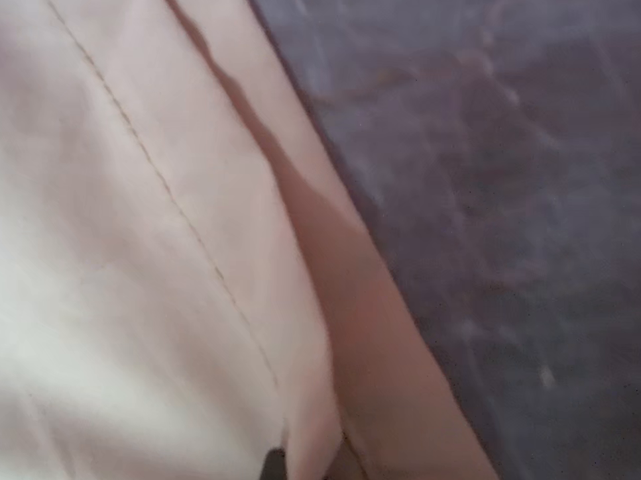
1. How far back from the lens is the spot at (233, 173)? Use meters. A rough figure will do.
0.10
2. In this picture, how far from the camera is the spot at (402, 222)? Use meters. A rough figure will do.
0.10
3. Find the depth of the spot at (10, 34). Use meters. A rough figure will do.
0.09
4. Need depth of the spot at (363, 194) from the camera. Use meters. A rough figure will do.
0.10
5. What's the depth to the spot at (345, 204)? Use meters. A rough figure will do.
0.10
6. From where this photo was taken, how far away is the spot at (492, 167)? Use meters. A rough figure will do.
0.10
